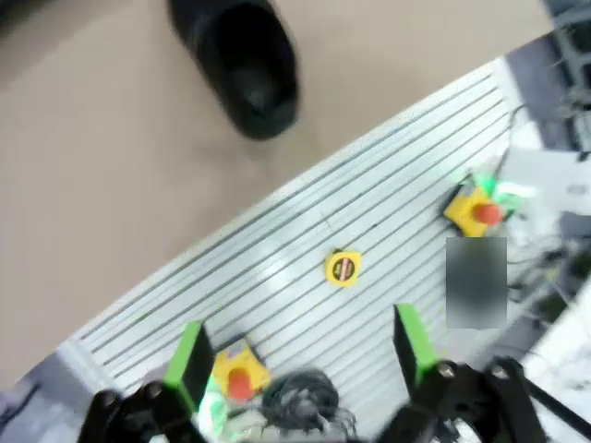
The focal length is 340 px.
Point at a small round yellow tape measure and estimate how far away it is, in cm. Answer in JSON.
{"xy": [343, 268], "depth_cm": 53.8}
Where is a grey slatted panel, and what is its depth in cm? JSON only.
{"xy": [388, 185], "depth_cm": 55.7}
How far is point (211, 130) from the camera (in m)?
0.34
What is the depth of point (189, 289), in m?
0.51
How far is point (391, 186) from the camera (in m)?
0.56
